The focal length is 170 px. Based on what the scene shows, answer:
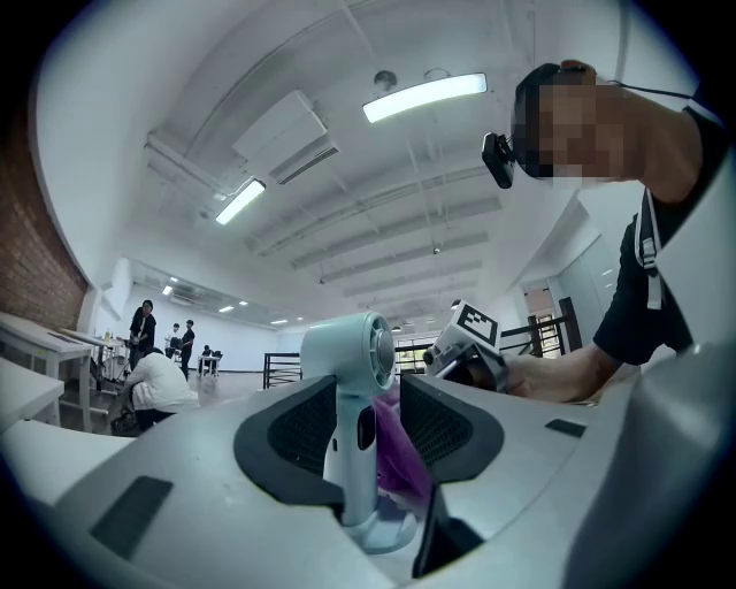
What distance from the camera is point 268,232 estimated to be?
331.5 centimetres

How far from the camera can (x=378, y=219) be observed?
11.039ft

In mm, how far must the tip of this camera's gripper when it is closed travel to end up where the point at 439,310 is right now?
6954

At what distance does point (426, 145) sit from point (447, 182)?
72.4 centimetres

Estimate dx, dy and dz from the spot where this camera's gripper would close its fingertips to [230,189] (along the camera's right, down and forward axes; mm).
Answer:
(-1644, -1315, 1490)

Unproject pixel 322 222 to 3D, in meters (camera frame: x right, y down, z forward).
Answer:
(-0.820, -1.328, 3.065)

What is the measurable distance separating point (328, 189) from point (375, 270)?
9.212ft

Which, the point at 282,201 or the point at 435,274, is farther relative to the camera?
the point at 435,274

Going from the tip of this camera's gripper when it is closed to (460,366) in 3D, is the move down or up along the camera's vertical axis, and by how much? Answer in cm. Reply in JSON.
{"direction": "down", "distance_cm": 2.7}

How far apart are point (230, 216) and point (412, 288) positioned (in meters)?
5.33

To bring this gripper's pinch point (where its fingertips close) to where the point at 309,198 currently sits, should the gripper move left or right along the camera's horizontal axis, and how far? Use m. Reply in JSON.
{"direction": "left", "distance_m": 0.964}

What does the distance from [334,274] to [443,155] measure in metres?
3.96

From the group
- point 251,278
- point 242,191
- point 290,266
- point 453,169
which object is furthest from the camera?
point 290,266

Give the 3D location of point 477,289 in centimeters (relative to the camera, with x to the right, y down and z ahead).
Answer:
(413.6, -17.1, 587.6)

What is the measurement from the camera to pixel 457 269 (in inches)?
196.19

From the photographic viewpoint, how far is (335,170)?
2.23 meters

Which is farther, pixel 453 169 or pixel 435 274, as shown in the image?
pixel 435 274

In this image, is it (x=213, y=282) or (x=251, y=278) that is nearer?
(x=213, y=282)

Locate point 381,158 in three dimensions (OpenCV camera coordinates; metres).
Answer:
(0.206, -1.931, 2.114)

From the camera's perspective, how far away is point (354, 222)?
337.5 cm

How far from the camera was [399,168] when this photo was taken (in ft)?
7.51

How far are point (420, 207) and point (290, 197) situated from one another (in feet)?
7.75

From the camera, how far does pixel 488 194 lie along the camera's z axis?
2746 mm

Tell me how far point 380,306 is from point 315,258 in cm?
313.7

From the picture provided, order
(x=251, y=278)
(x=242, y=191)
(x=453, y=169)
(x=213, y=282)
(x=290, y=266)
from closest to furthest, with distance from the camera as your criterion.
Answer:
(x=242, y=191) → (x=453, y=169) → (x=213, y=282) → (x=251, y=278) → (x=290, y=266)

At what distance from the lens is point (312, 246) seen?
398.3cm

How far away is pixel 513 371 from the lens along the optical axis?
16.8 cm
